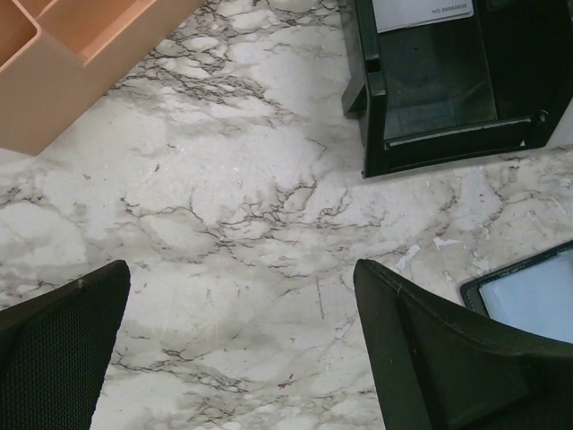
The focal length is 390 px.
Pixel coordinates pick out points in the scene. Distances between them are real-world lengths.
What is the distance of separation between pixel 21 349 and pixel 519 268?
1.013 feet

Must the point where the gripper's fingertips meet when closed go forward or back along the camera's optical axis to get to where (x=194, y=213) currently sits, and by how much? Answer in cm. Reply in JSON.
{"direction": "forward", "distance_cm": 14.2}

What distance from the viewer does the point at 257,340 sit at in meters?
0.289

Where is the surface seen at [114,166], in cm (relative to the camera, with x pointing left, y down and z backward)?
(13.2, -3.7, -28.9)

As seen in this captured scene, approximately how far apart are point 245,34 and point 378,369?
257 millimetres

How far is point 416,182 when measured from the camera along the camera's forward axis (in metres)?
0.293

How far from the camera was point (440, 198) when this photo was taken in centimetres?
29.3

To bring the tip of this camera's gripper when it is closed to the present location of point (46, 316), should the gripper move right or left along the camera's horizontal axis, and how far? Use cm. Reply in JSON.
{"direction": "left", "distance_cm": 3.9}

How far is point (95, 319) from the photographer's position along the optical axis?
11.3 cm

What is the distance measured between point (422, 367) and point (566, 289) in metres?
0.253

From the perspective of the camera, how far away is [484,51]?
29.1 centimetres

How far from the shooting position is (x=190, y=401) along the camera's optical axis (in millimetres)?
288

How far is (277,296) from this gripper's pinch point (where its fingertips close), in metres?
0.148

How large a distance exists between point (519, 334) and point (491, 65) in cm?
26.4

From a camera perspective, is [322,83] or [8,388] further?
[322,83]

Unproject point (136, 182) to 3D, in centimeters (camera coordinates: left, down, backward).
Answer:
(11.5, -2.5, -28.9)

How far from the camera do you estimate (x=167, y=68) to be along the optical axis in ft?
0.955

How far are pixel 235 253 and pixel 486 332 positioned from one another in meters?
0.224

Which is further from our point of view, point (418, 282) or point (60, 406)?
point (418, 282)

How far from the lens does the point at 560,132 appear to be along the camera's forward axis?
255 millimetres

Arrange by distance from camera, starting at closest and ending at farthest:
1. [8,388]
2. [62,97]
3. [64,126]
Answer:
[8,388], [62,97], [64,126]

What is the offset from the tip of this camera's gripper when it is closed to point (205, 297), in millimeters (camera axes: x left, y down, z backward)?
(44, 42, -141)

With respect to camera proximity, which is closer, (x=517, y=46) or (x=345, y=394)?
(x=517, y=46)

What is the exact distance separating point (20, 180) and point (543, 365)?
340 mm

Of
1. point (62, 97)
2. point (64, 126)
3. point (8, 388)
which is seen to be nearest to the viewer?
point (8, 388)

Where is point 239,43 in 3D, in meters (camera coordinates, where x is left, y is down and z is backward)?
(0.036, -0.130, -0.292)

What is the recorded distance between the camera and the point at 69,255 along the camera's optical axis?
28.7 centimetres
